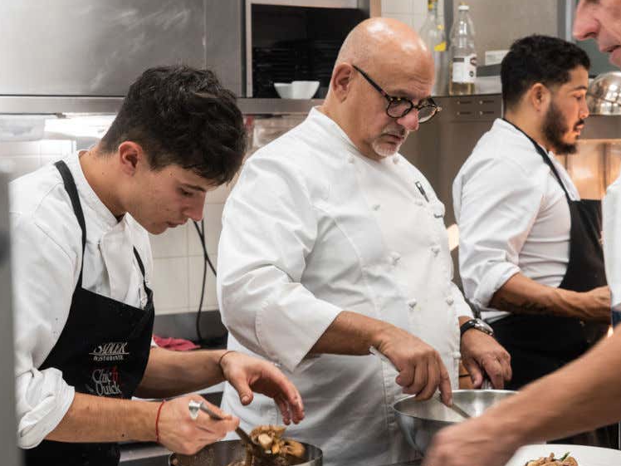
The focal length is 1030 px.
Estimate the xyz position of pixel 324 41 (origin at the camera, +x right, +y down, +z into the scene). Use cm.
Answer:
(5, -71, 381)

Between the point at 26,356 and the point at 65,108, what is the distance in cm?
169

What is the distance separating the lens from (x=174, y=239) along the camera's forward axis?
13.6ft

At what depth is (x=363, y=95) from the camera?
2.58 meters

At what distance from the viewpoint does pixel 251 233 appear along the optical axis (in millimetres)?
2359

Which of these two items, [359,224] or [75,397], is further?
[359,224]

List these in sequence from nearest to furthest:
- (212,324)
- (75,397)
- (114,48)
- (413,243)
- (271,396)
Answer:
1. (75,397)
2. (271,396)
3. (413,243)
4. (114,48)
5. (212,324)

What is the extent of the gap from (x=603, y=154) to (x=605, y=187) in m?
0.17

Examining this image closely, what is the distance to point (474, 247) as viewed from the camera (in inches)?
136

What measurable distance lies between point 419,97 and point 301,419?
884 mm

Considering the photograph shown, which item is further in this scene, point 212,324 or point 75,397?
point 212,324

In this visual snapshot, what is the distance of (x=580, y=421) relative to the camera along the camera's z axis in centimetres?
111

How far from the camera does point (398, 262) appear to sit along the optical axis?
2526 mm

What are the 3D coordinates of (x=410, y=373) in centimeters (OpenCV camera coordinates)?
(21, 29, 213)

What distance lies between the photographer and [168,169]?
6.60ft

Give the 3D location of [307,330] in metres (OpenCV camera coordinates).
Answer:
(-0.01, 0.21, 2.25)

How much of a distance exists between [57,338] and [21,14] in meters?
1.69

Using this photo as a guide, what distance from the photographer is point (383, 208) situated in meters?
2.55

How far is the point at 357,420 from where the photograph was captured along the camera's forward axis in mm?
2454

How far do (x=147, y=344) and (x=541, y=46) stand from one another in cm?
214

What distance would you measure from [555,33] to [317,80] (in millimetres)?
1082

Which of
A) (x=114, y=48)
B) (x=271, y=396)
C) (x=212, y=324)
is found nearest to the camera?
(x=271, y=396)

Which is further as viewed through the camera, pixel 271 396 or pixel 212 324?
pixel 212 324
